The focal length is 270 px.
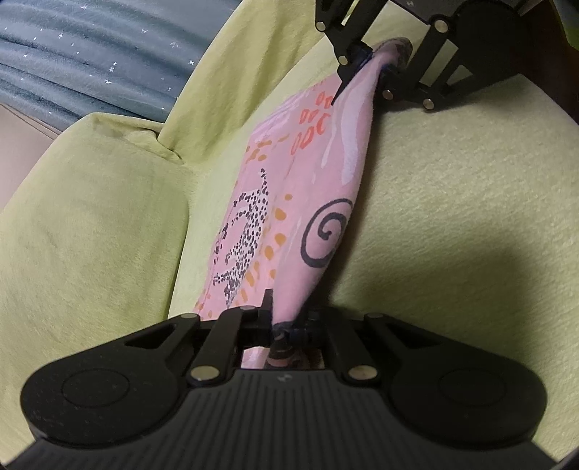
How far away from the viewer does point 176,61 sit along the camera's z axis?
2.007ft

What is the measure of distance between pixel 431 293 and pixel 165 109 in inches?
30.03

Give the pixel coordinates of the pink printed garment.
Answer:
(289,188)

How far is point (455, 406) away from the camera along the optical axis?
0.04m

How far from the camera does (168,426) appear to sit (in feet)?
0.14

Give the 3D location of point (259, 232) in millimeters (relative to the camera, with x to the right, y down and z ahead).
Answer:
(-18, -5, 201)

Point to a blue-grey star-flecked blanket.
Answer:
(72, 54)

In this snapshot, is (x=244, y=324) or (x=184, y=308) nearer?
(x=244, y=324)

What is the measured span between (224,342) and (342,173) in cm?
9.9

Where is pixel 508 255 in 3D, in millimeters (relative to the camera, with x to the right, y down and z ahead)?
(85, 6, 77)

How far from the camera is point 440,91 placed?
11.9cm

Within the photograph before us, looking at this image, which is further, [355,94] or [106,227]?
[106,227]

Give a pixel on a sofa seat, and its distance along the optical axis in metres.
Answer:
(452,217), 0.104 metres

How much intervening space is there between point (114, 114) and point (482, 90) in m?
0.77

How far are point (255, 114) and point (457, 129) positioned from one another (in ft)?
1.56

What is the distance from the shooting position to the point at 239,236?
8.80 inches

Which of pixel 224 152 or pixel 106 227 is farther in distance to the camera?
pixel 224 152

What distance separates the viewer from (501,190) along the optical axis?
0.09 m

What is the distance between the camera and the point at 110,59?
0.54 m

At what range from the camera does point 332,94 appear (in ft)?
0.62
